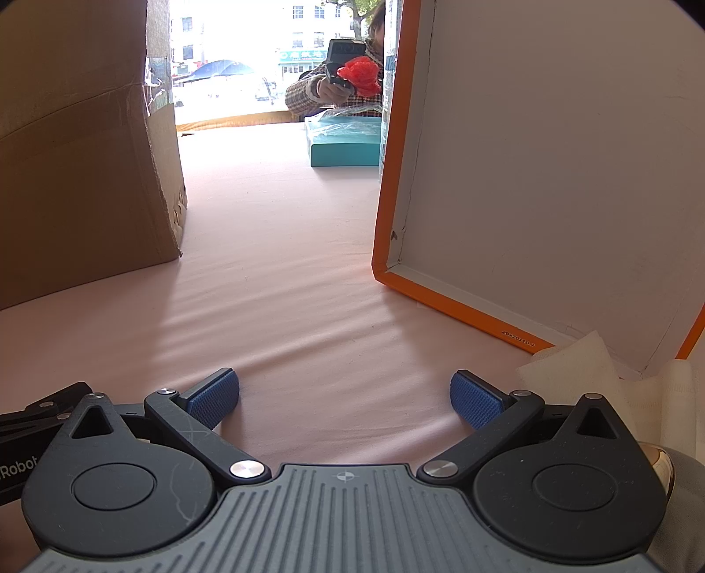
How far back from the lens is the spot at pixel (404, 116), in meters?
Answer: 0.179
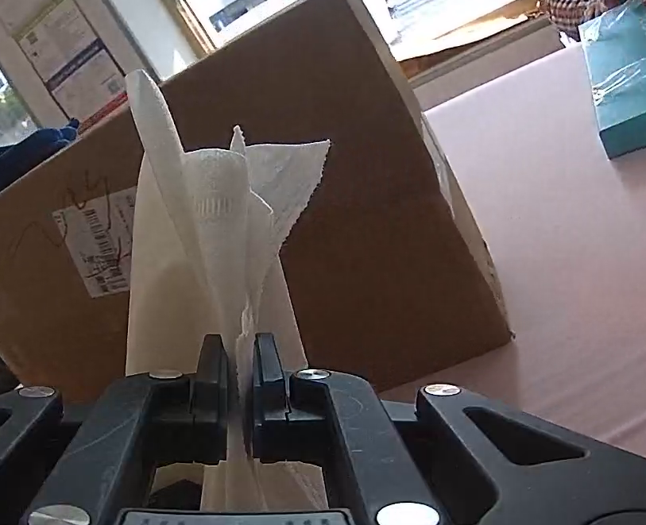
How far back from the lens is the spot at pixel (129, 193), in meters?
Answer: 0.372
